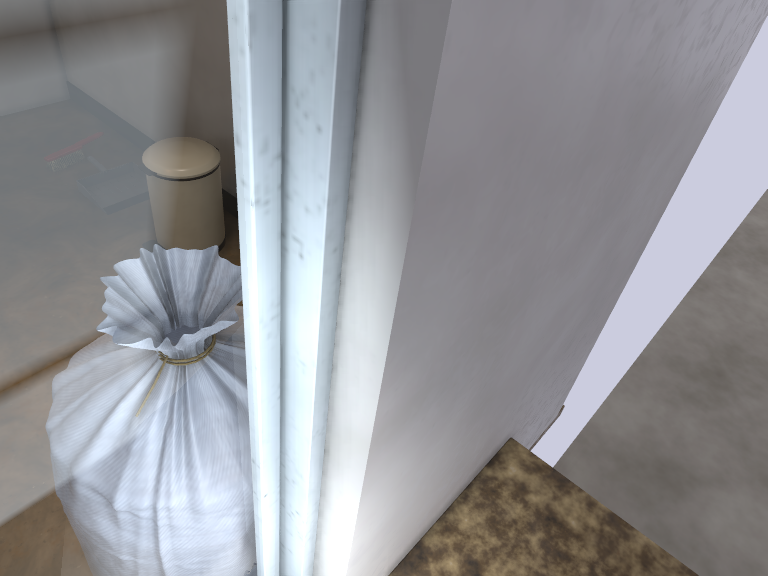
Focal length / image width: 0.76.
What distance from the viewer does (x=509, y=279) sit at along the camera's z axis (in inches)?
26.69

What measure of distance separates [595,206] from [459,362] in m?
0.30

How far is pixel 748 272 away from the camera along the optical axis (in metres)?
2.53

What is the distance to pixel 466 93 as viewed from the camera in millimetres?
386

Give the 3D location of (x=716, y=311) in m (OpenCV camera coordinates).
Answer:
(1.295, 0.092, 2.302)

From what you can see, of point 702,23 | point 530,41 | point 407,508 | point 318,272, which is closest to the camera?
point 530,41

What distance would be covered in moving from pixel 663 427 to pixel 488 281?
150.4 cm

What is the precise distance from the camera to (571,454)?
1727mm

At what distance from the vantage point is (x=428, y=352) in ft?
1.95

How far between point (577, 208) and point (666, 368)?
153.3cm

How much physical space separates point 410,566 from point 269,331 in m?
0.71

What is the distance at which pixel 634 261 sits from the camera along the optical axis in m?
1.36

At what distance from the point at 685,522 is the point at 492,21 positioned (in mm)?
1660

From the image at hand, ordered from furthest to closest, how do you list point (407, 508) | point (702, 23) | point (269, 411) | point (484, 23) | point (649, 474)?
point (649, 474), point (407, 508), point (702, 23), point (269, 411), point (484, 23)

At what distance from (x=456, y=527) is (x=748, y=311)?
1.80 metres

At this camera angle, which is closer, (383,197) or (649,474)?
(383,197)

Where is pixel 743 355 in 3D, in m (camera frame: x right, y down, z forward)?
(1.297, 0.244, 2.133)

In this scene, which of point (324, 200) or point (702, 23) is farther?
point (702, 23)

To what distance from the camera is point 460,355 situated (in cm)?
68.7

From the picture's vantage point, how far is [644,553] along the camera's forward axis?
113.9 cm

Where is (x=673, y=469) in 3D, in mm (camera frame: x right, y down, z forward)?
(847, 531, 1731)

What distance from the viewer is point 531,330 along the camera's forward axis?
35.74 inches

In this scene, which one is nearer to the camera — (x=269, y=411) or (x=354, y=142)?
(x=354, y=142)
